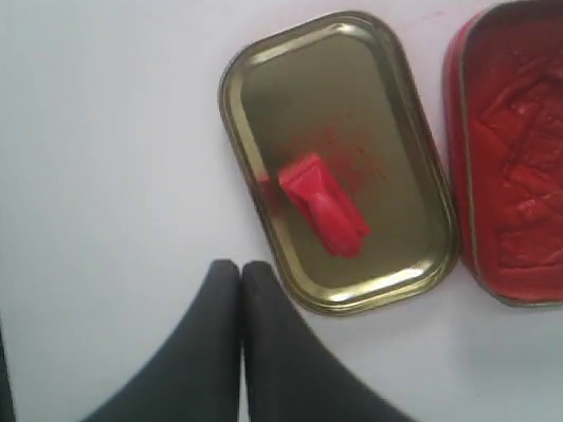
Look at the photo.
Input: If a sorter got both items wrong, which would it have put in the 'small' bin: the upturned gold lid at (353, 81) or the red stamp at (324, 207)?
Output: the upturned gold lid
Input: Is a small cleared corner of the counter enough for the upturned gold lid at (353, 81) if it's enough for the red stamp at (324, 207)?
Output: no
